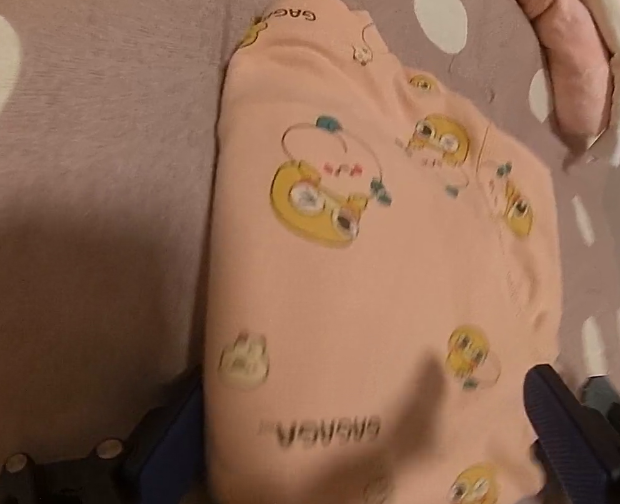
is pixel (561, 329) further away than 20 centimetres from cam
Yes
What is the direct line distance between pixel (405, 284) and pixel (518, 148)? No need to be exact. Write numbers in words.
Thirteen centimetres
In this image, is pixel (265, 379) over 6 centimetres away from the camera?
Yes
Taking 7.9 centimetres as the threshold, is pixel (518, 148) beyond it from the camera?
Yes
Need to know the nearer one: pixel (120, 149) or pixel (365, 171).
Pixel (120, 149)
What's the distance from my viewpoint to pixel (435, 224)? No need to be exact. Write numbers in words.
Fifteen centimetres
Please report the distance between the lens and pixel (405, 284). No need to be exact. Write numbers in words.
Thirteen centimetres
